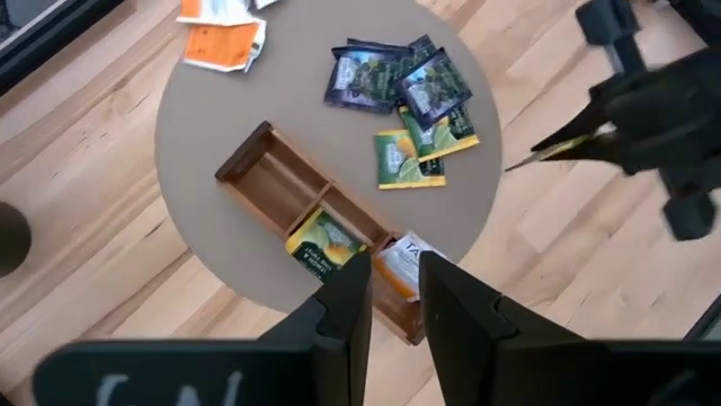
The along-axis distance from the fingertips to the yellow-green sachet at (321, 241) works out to 21.5 cm.
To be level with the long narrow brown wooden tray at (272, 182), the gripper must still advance 27.1 cm.
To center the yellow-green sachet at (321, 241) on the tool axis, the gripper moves 5.0 cm left and 9.3 cm down.
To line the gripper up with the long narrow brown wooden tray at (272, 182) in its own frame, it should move 10.7 cm left and 5.1 cm down.
